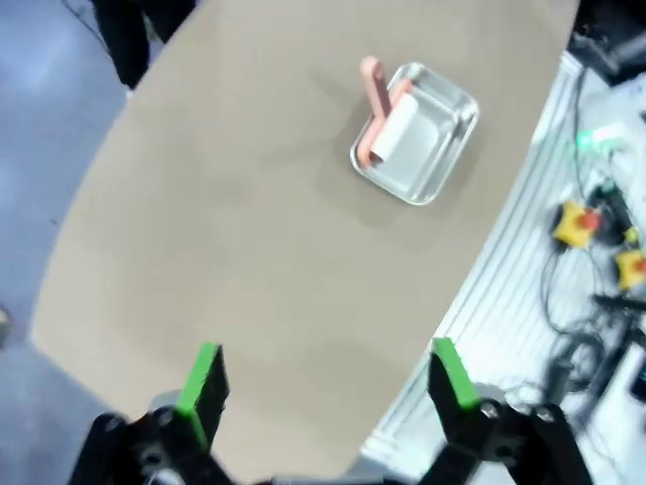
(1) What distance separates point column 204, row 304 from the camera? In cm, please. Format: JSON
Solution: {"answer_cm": 50.8}
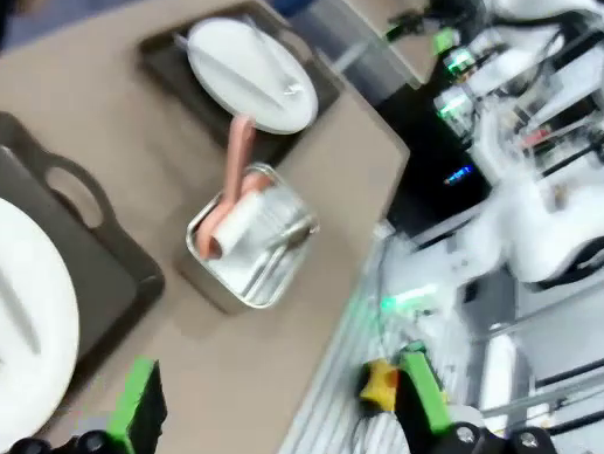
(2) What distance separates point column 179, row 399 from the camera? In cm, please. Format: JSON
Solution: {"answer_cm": 40.1}
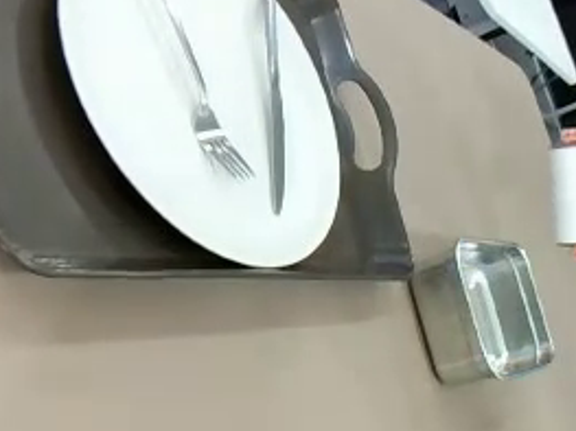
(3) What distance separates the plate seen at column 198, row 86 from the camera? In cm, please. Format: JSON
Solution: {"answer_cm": 49.8}
